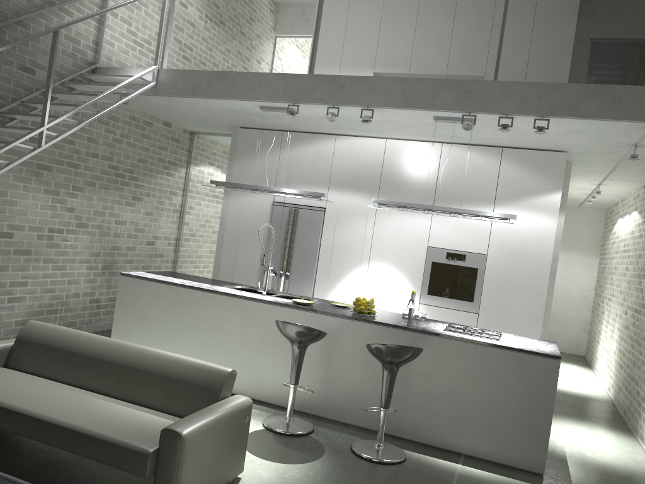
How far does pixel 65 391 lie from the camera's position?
146 inches

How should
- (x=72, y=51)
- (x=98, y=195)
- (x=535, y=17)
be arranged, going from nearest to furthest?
(x=72, y=51) < (x=98, y=195) < (x=535, y=17)

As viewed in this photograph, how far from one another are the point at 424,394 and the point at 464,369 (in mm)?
412

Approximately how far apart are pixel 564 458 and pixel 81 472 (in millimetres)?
4007

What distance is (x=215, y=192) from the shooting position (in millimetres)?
8546

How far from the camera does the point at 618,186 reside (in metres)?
8.20

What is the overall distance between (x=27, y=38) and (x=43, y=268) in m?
2.71

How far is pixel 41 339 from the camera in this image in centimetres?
414

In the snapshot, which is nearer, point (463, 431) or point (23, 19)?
point (463, 431)

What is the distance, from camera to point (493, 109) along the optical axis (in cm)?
511

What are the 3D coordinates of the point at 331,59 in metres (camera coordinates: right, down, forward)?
(0.16, -3.12, 9.56)

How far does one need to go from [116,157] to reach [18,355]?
370cm

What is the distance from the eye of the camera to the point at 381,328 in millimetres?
4988

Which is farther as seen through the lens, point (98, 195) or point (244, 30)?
point (244, 30)

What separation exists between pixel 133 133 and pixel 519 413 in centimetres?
583

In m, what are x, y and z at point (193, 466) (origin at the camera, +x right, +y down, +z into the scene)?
(-0.71, 1.24, 3.07)

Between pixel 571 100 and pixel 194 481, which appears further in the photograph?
pixel 571 100

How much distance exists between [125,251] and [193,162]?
1860mm

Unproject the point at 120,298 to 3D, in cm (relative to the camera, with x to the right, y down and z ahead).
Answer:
(-216, 60, 597)

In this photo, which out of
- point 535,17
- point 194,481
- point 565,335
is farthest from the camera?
point 565,335

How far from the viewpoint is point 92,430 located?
3.12m

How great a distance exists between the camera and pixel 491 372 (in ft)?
15.3

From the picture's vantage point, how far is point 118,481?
3.43 meters
